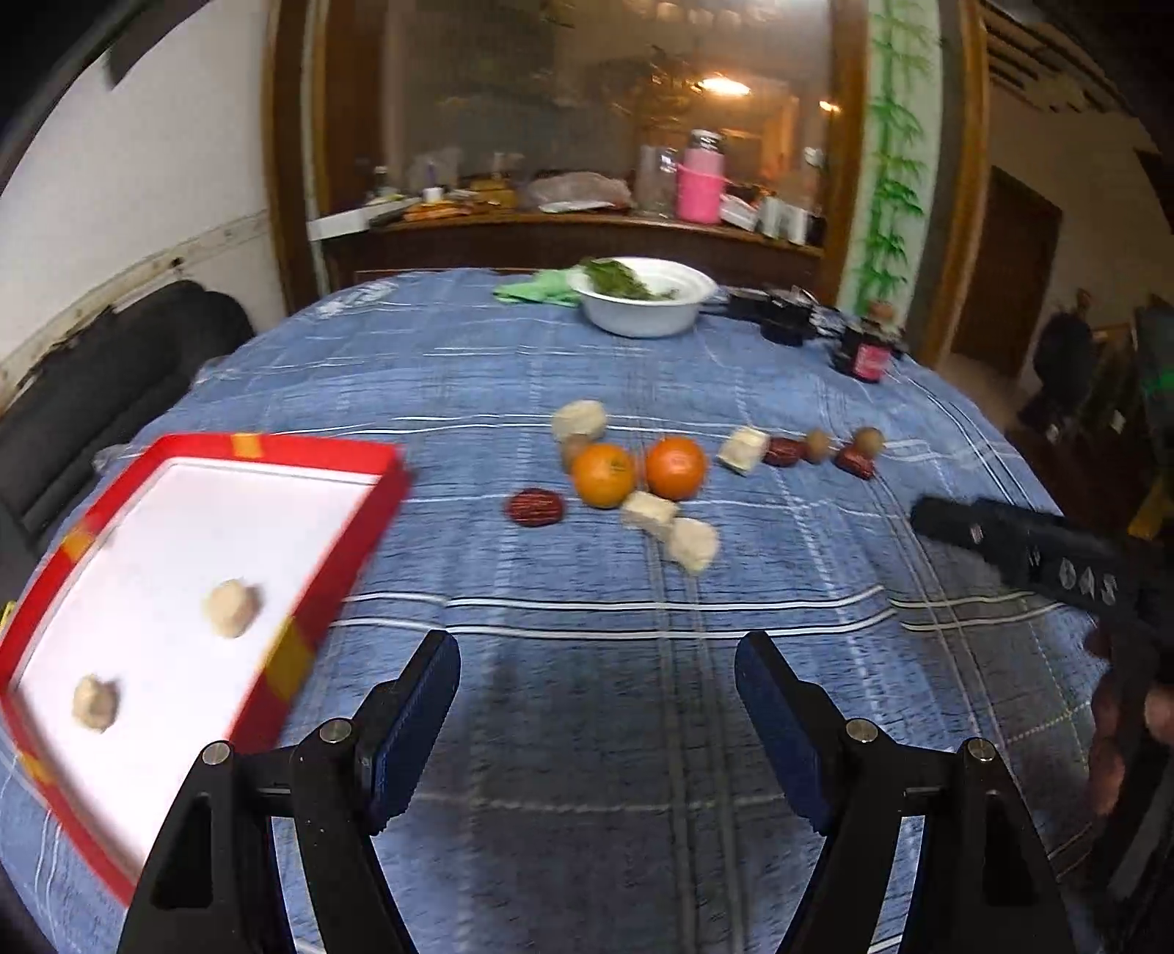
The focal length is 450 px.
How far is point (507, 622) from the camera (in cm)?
18.2
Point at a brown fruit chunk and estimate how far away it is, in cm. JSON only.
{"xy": [532, 508], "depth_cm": 21.8}
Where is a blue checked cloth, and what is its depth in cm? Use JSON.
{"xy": [596, 800], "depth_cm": 13.0}
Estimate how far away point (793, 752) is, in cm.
7.2
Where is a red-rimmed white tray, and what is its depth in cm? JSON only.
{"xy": [271, 511], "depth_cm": 22.3}
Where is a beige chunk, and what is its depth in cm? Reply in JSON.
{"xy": [234, 604], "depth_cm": 15.6}
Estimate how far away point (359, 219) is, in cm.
76.4
